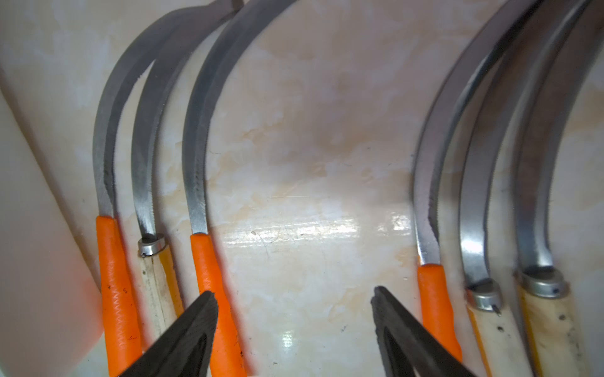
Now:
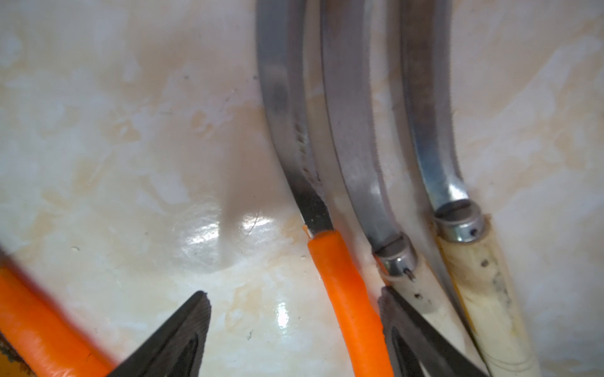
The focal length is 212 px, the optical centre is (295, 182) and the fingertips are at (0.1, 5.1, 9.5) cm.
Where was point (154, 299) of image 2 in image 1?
[285, 281]
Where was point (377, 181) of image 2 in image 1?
[483, 238]
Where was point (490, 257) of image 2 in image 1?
[567, 313]
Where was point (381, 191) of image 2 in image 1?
[484, 245]
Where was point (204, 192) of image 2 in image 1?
[351, 217]
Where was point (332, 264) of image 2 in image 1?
[435, 289]
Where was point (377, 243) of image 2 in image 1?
[472, 281]
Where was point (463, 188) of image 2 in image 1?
[550, 257]
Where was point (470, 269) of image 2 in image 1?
[549, 319]
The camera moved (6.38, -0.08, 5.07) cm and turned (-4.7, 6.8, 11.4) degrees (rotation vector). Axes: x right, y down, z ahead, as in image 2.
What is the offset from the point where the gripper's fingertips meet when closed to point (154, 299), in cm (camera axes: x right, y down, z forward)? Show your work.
In image 1: (285, 281)
Lens distortion: small
Corrected for the turn = (285, 281) rotated by (4.7, -6.8, -11.4) degrees = (278, 264)
Shift in x = 278 - 154 = 124 px
Pixels from centre = 278 - 295 = -17 px
Depth = (focal length * move right - pixels from centre * move ahead) / shift = (212 * 6.38 - (-17) * 5.07) / 124 = (1352.56 - (-86.19)) / 124 = 1438.75 / 124 = 11.6 cm
Right of the camera: about -7.7 cm
Down from the camera: about 6.0 cm
Offset = (right, down, depth) - fingertips = (-7.7, 6.0, 11.6) - (0.1, 5.1, 9.5) = (-7.8, 0.9, 2.1) cm
Between the fingers? no
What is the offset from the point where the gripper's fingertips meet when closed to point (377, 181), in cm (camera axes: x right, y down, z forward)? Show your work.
In image 1: (483, 238)
Lens distortion: small
Corrected for the turn = (483, 238) rotated by (4.7, -6.8, -11.4) degrees = (445, 184)
Shift in x = 445 - 377 = 68 px
Pixels from centre = 445 - 295 = 150 px
Depth = (focal length * move right - pixels from centre * move ahead) / shift = (212 * 6.38 - 150 * 5.07) / 68 = (1352.56 - 760.5) / 68 = 592.06 / 68 = 8.7 cm
Right of the camera = (x - centre x) * depth / focal length = (377 - 295) * 8.7 / 212 = 3.4 cm
Down from the camera = (y - centre y) * depth / focal length = (181 - 182) * 8.7 / 212 = 0.0 cm
Offset = (right, down, depth) - fingertips = (3.4, 0.0, 8.7) - (0.1, 5.1, 9.5) = (3.3, -5.1, -0.8) cm
Between the fingers? no
